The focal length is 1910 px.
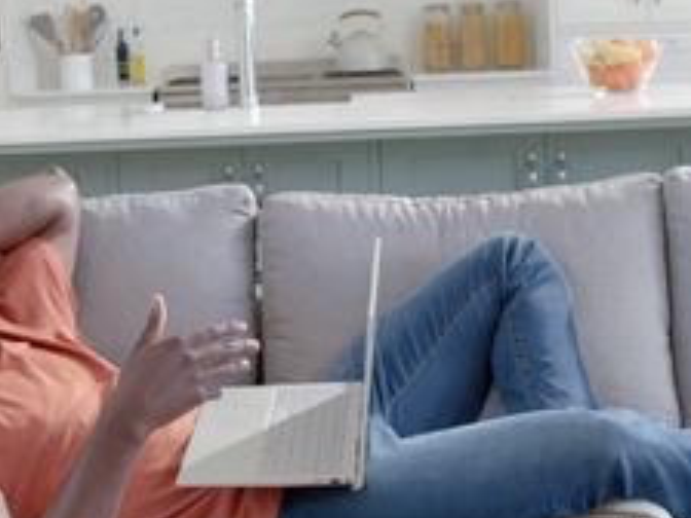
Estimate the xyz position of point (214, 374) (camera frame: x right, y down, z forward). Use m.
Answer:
(-0.15, 0.13, 2.16)

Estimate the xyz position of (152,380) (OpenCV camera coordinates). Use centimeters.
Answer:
(-21, 14, 213)

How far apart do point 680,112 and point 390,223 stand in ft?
4.93

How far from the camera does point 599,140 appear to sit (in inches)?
176

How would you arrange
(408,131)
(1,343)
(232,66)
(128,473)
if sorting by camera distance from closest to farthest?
(128,473) → (1,343) → (408,131) → (232,66)

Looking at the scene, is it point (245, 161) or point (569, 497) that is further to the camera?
point (245, 161)

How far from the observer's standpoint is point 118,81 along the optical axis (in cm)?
720

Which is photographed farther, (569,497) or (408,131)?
(408,131)

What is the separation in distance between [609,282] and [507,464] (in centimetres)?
65

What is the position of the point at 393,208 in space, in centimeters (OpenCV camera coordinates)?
(8, -8, 304)

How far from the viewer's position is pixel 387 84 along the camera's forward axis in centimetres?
682

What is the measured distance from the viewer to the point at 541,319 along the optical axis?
273cm

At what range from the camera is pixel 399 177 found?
4454 mm

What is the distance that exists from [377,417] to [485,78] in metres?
4.41

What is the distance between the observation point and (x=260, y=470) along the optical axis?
235 cm

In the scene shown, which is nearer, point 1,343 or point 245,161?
point 1,343

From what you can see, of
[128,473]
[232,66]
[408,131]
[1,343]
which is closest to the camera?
[128,473]

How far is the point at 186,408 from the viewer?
7.03ft

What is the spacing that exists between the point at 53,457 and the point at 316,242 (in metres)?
0.72

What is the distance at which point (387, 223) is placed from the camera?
3.00 m

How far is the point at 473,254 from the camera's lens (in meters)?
2.82

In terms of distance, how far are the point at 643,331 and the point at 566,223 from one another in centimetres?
21

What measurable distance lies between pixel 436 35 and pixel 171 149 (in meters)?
2.97
